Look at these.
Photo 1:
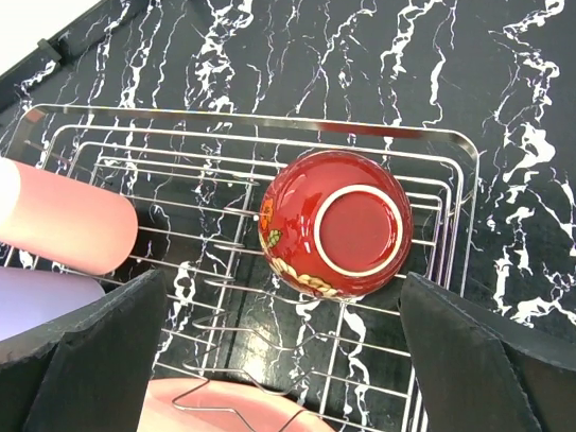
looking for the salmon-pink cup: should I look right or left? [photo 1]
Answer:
Left
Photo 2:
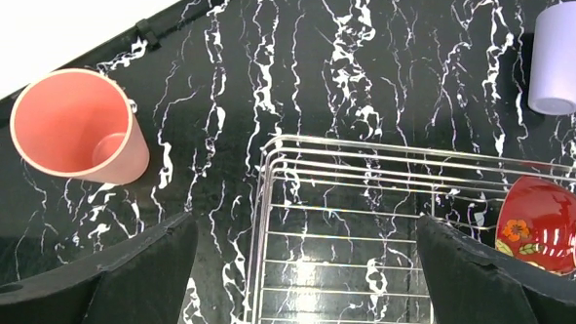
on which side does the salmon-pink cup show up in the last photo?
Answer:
Left
